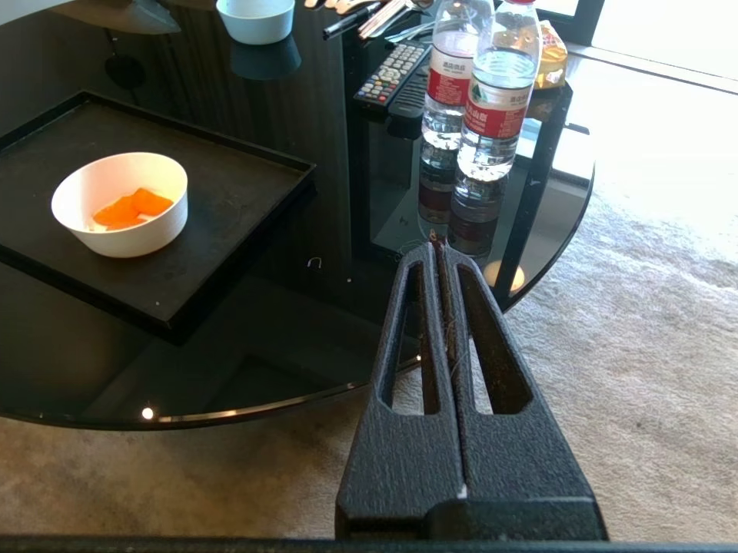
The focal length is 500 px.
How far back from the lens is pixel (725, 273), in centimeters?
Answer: 104.7
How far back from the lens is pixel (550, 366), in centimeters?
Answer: 89.9
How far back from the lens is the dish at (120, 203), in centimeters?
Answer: 53.0
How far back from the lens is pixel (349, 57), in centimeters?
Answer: 76.7
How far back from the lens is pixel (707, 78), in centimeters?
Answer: 159.8
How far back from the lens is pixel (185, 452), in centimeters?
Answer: 80.9
